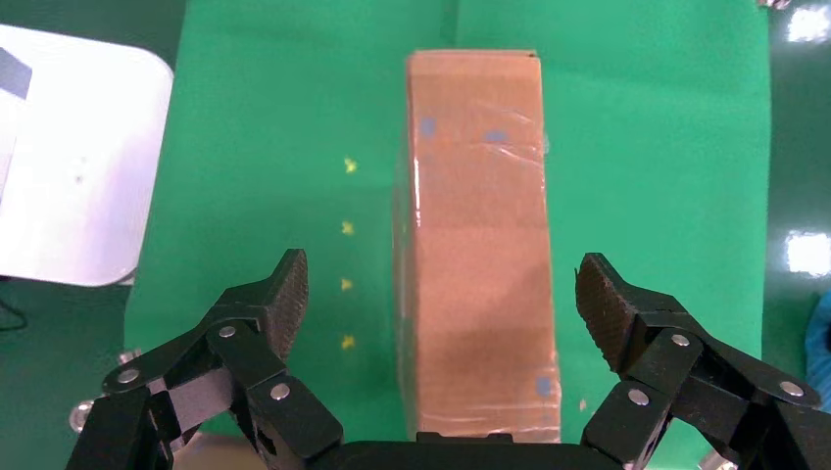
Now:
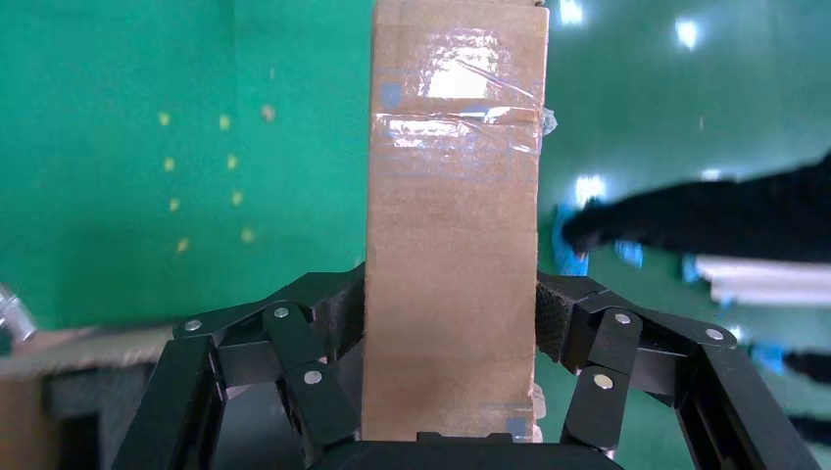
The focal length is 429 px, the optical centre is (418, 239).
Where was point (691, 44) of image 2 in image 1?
out of view
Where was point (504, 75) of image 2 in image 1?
moved
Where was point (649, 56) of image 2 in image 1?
out of view
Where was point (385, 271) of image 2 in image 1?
moved
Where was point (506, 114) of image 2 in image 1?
moved
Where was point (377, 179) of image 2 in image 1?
moved
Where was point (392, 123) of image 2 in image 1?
moved
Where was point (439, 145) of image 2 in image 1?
moved
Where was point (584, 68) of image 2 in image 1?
out of view
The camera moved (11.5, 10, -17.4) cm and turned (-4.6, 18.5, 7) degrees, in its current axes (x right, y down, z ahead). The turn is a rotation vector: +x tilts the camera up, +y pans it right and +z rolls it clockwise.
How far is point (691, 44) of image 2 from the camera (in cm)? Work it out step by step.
In image 1: out of view, so can't triangulate
Estimated depth ~ 85.6 cm
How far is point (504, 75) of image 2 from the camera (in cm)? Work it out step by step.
In image 1: it moved, so can't triangulate
Estimated depth ~ 12.4 cm
